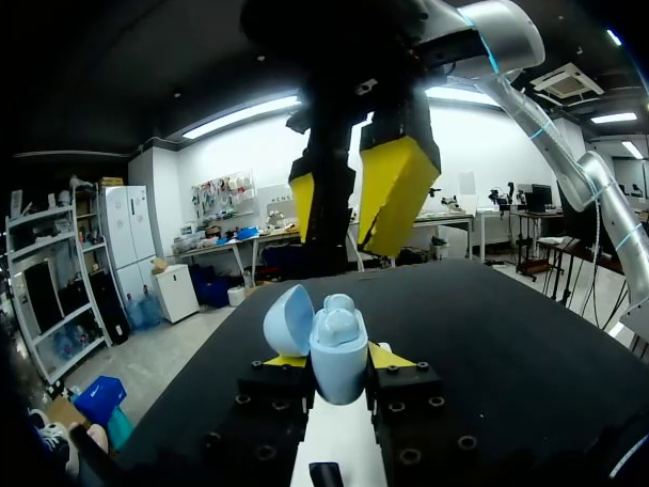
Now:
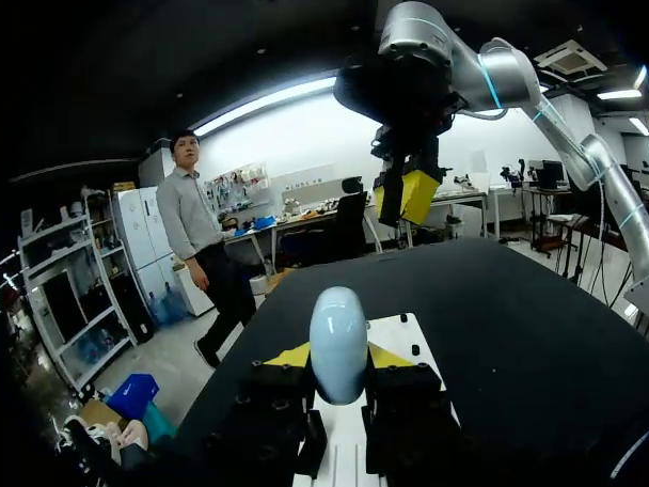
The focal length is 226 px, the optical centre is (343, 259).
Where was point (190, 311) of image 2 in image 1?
[166, 317]
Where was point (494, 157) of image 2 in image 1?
[483, 180]
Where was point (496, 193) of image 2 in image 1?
[483, 216]
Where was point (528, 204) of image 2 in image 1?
[515, 227]
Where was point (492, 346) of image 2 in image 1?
[481, 380]
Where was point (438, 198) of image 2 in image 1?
[424, 218]
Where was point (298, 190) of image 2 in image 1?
[283, 203]
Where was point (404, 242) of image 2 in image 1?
[386, 262]
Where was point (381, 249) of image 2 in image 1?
[363, 268]
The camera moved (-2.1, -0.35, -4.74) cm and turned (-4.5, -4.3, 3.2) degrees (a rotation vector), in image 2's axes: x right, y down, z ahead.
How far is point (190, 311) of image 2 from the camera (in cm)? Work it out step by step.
Match in image 1: (166, 317)
Lens distortion: too large to triangulate
Depth by eye ≈ 230.7 cm
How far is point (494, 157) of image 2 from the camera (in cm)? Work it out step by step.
Match in image 1: (483, 180)
Lens distortion: too large to triangulate
Depth by eye ≈ 250.6 cm
